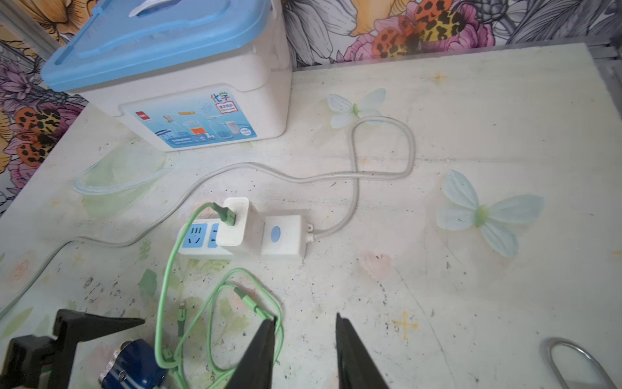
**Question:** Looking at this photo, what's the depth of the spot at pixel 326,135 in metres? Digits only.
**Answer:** 0.386

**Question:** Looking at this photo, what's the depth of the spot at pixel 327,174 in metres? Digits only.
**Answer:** 0.339

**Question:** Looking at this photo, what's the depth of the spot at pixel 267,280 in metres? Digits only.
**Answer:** 0.299

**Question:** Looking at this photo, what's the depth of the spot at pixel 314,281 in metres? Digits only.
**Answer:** 0.285

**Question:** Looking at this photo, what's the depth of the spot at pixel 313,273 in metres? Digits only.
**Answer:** 0.290

